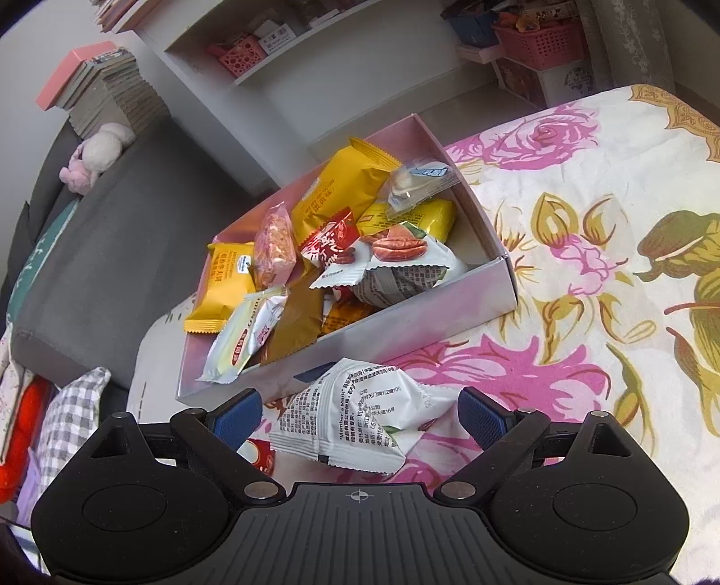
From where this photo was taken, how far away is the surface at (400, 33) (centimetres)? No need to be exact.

About 77 centimetres

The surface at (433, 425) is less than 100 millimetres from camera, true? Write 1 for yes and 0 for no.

0

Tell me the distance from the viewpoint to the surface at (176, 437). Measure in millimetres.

About 77 millimetres

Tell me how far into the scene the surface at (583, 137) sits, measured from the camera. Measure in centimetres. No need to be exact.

About 21 centimetres

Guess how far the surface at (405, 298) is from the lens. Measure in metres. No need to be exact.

About 0.18 metres

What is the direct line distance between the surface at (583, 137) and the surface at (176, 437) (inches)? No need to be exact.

About 13 inches

